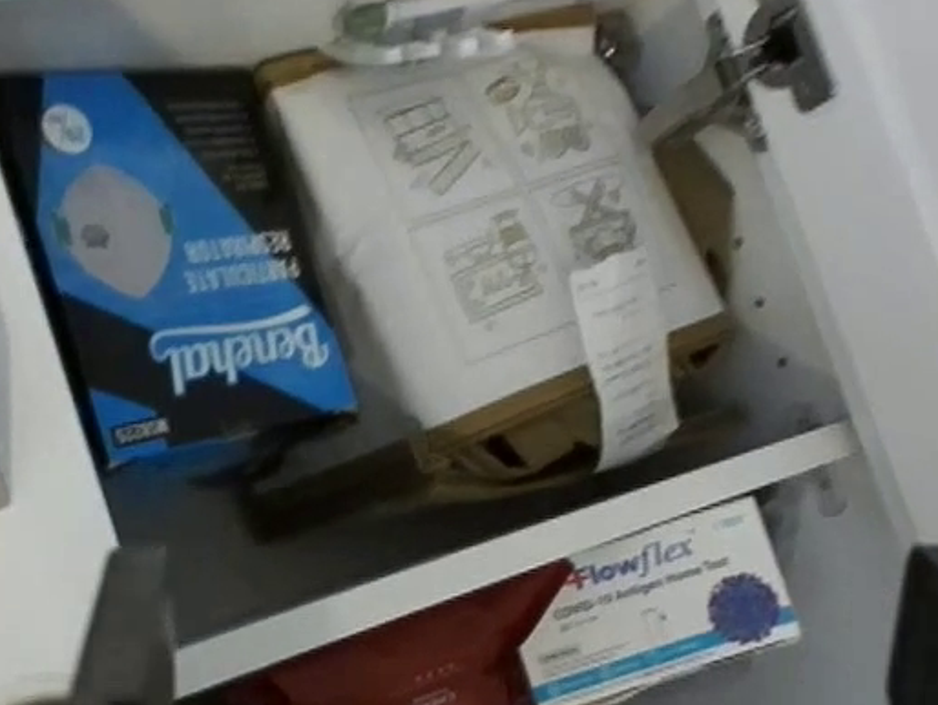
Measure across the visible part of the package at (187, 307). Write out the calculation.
Real size ≈ 17.5 cm
Edge pixels: (114, 72), (235, 457)
Size in the image = sqrt((235 - 114)^2 + (457 - 72)^2) = 404 px
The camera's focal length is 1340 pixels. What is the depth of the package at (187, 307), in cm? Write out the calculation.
Distance from the camera = focal length * real size / size in the image = 1340 * 17.5 / 404 = 58.0 cm
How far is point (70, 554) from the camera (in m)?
0.406
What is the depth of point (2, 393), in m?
0.411
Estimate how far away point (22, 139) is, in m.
0.543
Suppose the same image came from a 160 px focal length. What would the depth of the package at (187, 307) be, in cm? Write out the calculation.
Distance from the camera = focal length * real size / size in the image = 160 * 17.5 / 404 = 6.9 cm
